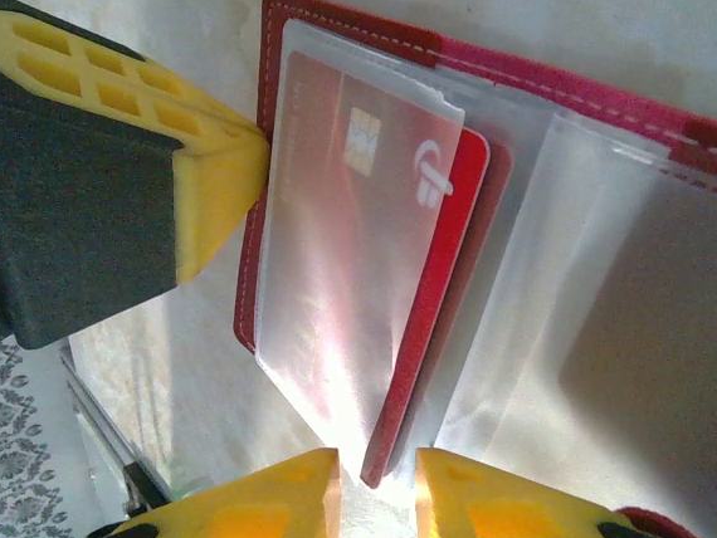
the red credit card @ (458, 225) camera depth: 83 millimetres.
real distance the red credit card @ (458, 225) to point (713, 259): 37 millimetres.
depth separation point (172, 87) to point (50, 493): 431 millimetres.
camera-to-point (234, 103) distance: 147 millimetres.
